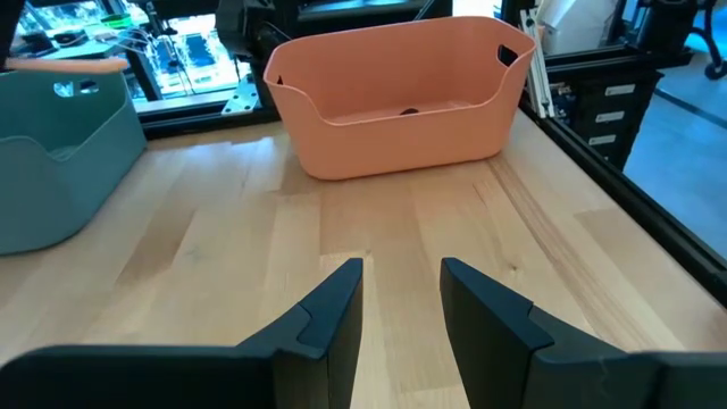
width of the orange bin in scene ... 24.6 cm.
lens-to-orange bin distance ... 51.9 cm.
